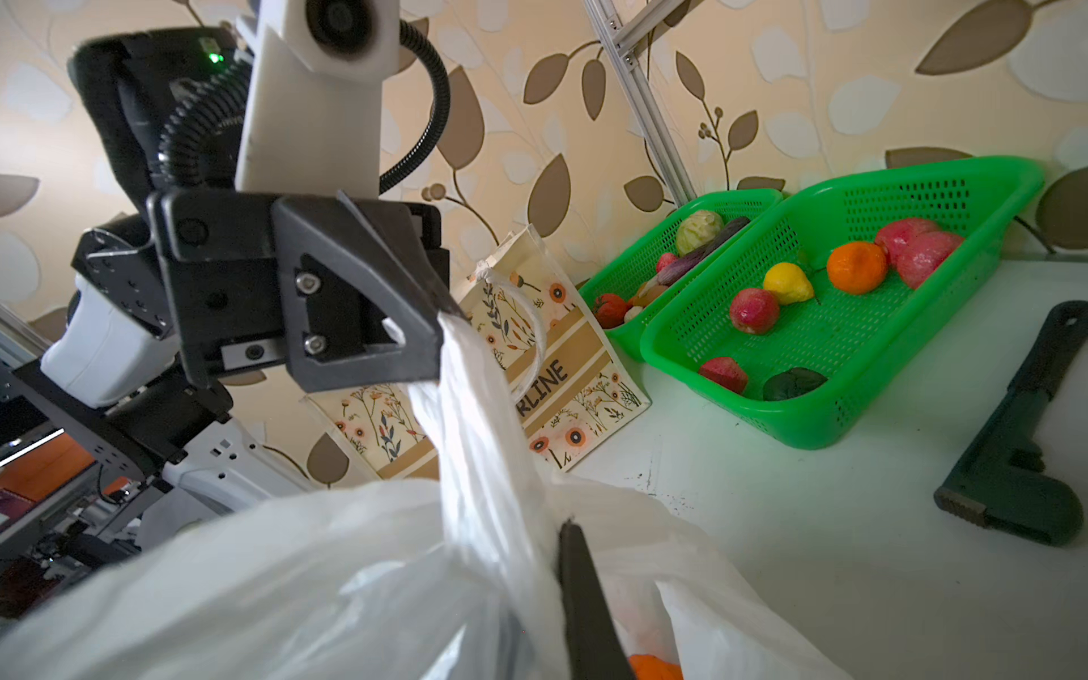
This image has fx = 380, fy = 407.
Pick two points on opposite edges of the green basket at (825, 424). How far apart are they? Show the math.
Real size ≈ 26.8 cm
Edges: (777, 203), (928, 343)
Size in the image = √((928 - 777)² + (343 - 203)²) = 206 px
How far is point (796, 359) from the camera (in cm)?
46.4
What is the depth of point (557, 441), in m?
0.561
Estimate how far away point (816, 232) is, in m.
0.564
